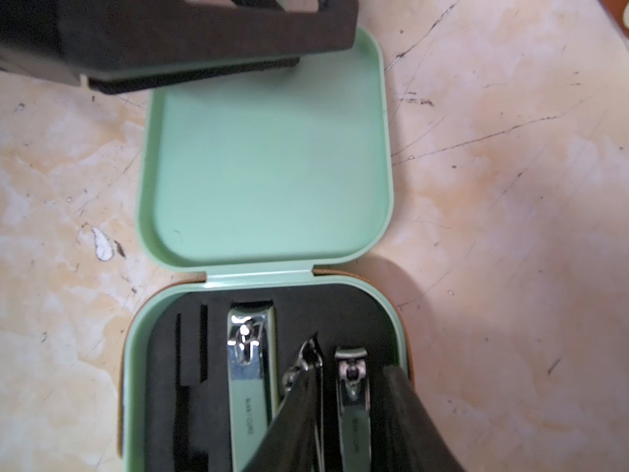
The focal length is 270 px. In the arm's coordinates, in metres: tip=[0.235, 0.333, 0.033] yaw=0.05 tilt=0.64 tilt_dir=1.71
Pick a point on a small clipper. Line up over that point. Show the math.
Small clipper: at (353, 403)
Going straight down, the gripper lands at: (348, 384)
Gap right in the image: about 0.002 m
Gap up in the image: about -0.007 m
Image right, in the arm's axes = (cos(yaw), sin(yaw)) = (cos(0.05), sin(0.05)) = (0.999, 0.050)
Image up, in the arm's axes = (-sin(yaw), cos(yaw)) = (-0.050, 0.999)
Move = gap right * image right + gap up * image up = 0.002 * (0.999, 0.050) + (-0.007) * (-0.050, 0.999) = (0.002, -0.007) m
Target = tip + move = (0.235, 0.333) + (0.002, -0.007) = (0.237, 0.326) m
Distance to move = sqrt(0.002^2 + (-0.007)^2) = 0.007 m
Already lined up (within 0.02 m)? 0.007 < 0.02, so yes
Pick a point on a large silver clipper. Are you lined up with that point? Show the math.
Large silver clipper: at (248, 378)
Going straight down, the gripper lands at: (348, 384)
Gap right in the image: about -0.039 m
Gap up in the image: about 0.002 m
Image right, in the arm's axes = (cos(yaw), sin(yaw)) = (cos(0.05), sin(0.05)) = (0.999, 0.050)
Image up, in the arm's axes = (-sin(yaw), cos(yaw)) = (-0.050, 0.999)
Move = gap right * image right + gap up * image up = -0.039 * (0.999, 0.050) + 0.002 * (-0.050, 0.999) = (-0.039, 0.000) m
Target = tip + move = (0.235, 0.333) + (-0.039, 0.000) = (0.196, 0.333) m
Distance to move = sqrt((-0.039)^2 + 0.000^2) = 0.039 m
Lined up (within 0.02 m)? 0.039 >= 0.02, so no
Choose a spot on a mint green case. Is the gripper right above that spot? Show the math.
Mint green case: at (267, 167)
Going straight down, the gripper lands at: (348, 384)
Gap right in the image: about -0.037 m
Gap up in the image: about 0.083 m
Image right, in the arm's axes = (cos(yaw), sin(yaw)) = (cos(0.05), sin(0.05)) = (0.999, 0.050)
Image up, in the arm's axes = (-sin(yaw), cos(yaw)) = (-0.050, 0.999)
Move = gap right * image right + gap up * image up = -0.037 * (0.999, 0.050) + 0.083 * (-0.050, 0.999) = (-0.041, 0.081) m
Target = tip + move = (0.235, 0.333) + (-0.041, 0.081) = (0.194, 0.414) m
Distance to move = sqrt((-0.041)^2 + 0.081^2) = 0.091 m
Lined up (within 0.02 m)? 0.091 >= 0.02, so no
